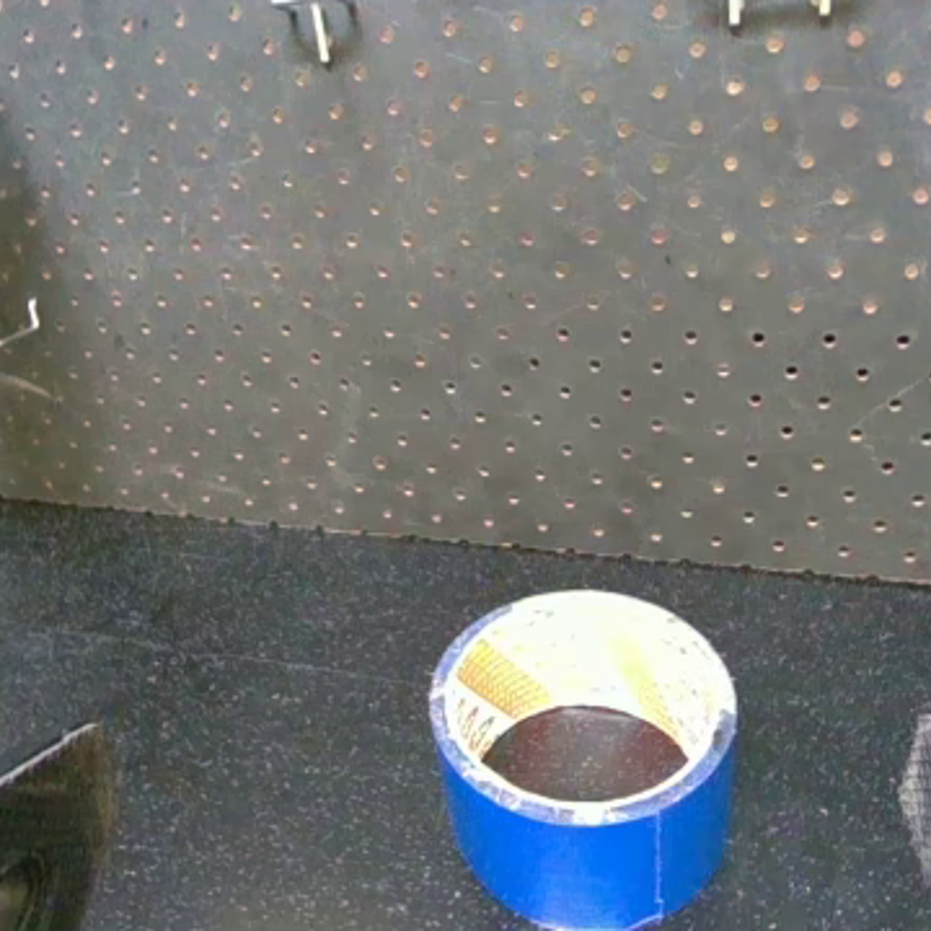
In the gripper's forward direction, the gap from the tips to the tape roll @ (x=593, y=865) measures 7.5 cm.
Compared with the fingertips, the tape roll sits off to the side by 2.0 cm to the right.
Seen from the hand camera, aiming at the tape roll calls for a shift down.
